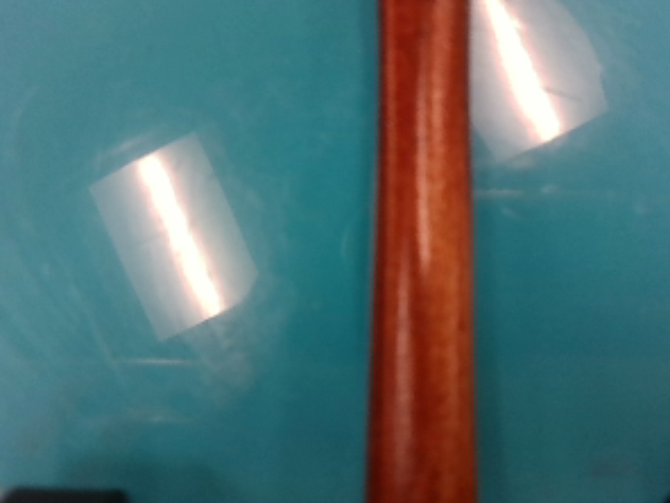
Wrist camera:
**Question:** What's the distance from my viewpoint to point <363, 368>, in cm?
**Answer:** About 7.1 cm.

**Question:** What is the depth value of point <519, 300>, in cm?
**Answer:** About 7.0 cm from the camera.

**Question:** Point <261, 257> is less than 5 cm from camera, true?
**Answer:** No.

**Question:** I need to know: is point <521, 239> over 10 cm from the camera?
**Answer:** No.

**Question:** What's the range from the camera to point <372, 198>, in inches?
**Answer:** The depth is 2.8 in.

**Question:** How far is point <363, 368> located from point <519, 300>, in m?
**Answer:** About 0.017 m.

